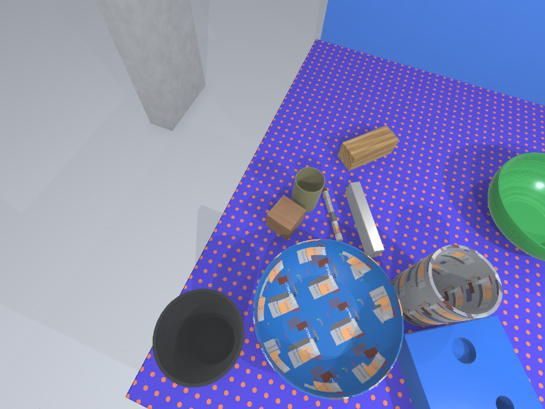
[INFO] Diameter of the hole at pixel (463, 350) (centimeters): 3
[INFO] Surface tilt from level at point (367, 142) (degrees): 0
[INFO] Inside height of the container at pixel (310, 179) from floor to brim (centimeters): 6
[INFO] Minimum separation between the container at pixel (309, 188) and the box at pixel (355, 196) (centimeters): 5
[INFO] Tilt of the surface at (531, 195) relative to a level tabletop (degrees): 30
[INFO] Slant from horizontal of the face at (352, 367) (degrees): 42
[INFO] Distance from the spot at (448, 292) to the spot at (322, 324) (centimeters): 17
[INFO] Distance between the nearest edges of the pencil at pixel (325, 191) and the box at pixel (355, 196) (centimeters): 3
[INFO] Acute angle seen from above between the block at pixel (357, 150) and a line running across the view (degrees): 27
